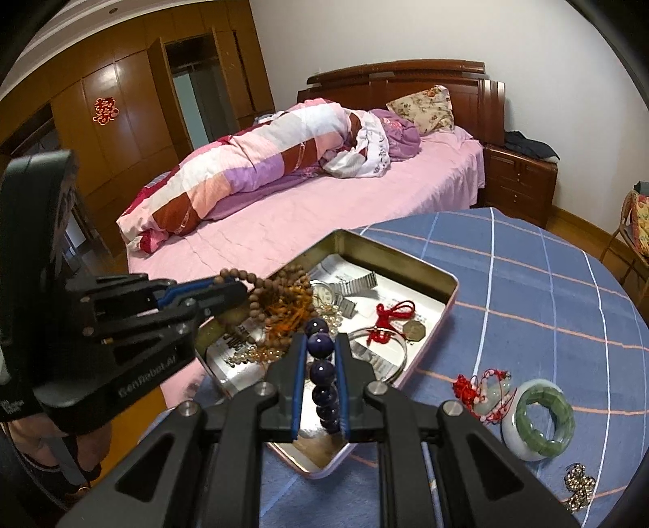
1. Estimate depth: the surface at [137, 130]. (Unit: centimeters)
168.9 cm
2. Estimate depth: the surface at [299, 378]. (Unit: centimeters)
8.5 cm
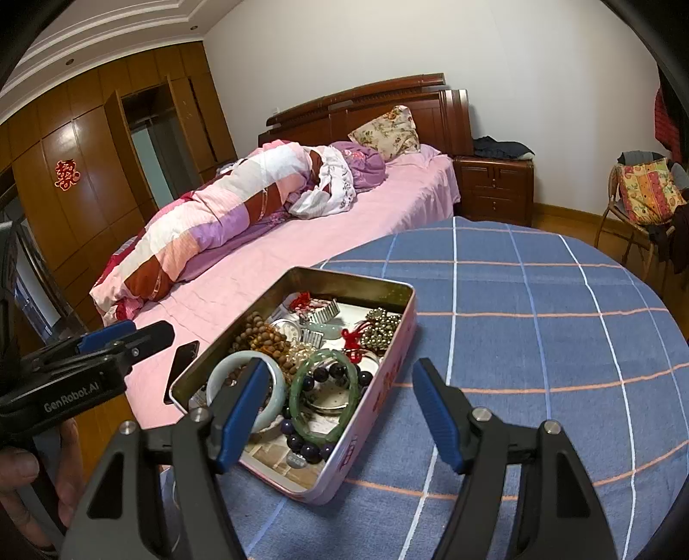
3. Estimate depth: the surface at [538, 404]. (Unit: centimeters)
15.0 cm
4. Estimate depth: the surface at [450, 91]. (Unit: centimeters)
124.6 cm
